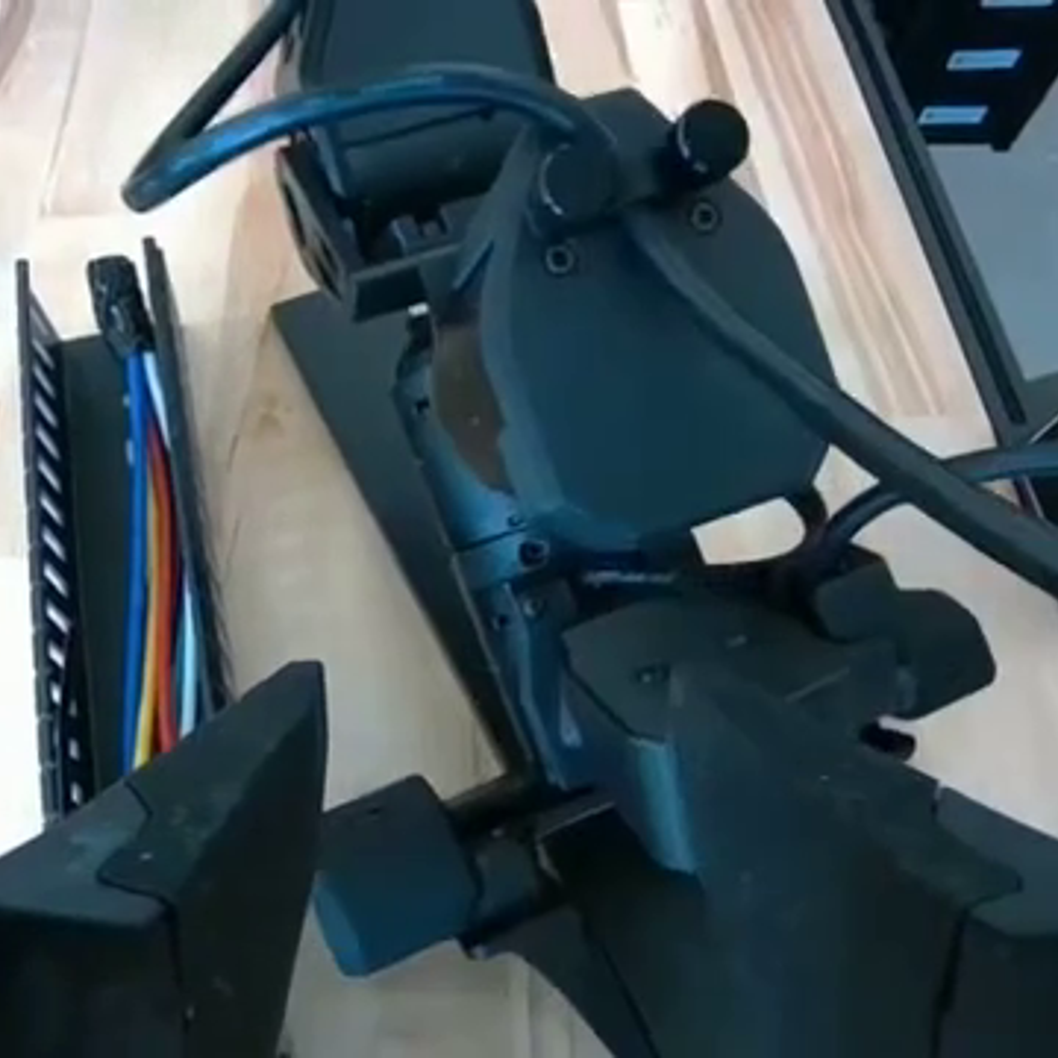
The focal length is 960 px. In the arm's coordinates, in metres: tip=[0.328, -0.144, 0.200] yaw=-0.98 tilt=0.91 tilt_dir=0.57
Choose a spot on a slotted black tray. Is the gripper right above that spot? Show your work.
Slotted black tray: pixel (69, 530)
Going straight down, the gripper lands at: (430, 965)
Gap right in the image: about -0.127 m
Gap up in the image: about 0.141 m
Image right, in the arm's axes = (cos(yaw), sin(yaw)) = (cos(-0.98), sin(-0.98)) = (0.557, -0.830)
Image up, in the arm's axes = (-sin(yaw), cos(yaw)) = (0.830, 0.557)
Move = gap right * image right + gap up * image up = -0.127 * (0.557, -0.830) + 0.141 * (0.830, 0.557) = (0.046, 0.184) m
Target = tip + move = (0.328, -0.144) + (0.046, 0.184) = (0.374, 0.040) m
Distance to move = sqrt(0.046^2 + 0.184^2) = 0.190 m
Lined up (within 0.02 m)? 0.190 >= 0.02, so no
